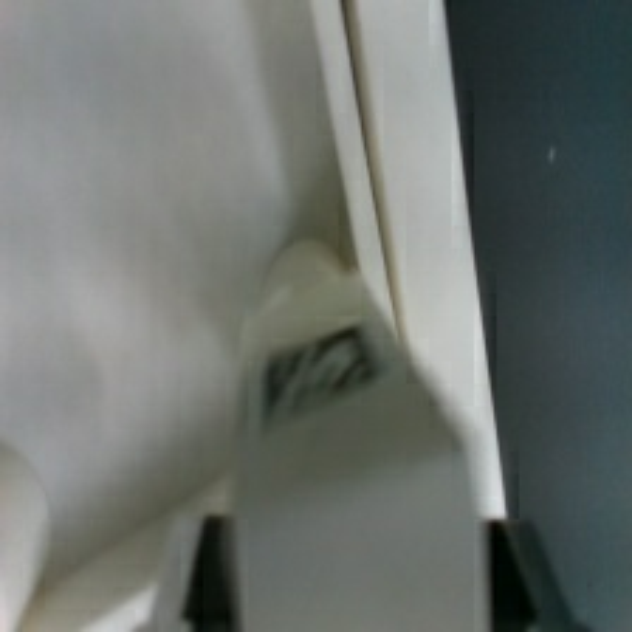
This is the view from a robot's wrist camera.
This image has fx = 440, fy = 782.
How much distance separates the camera from the spot at <486, 215>?
It's roughly 14.7 centimeters from the lens.

Estimate how far from the lens the spot at <139, 125> is.
Roughly 13.4 centimeters from the viewpoint.

Distance of the spot at <300, 170> from camera < 11 centimeters? (Y/N)
N.

quick q: the spot at <229, 49> under 30 centimeters from the cam? (Y/N)
Y.

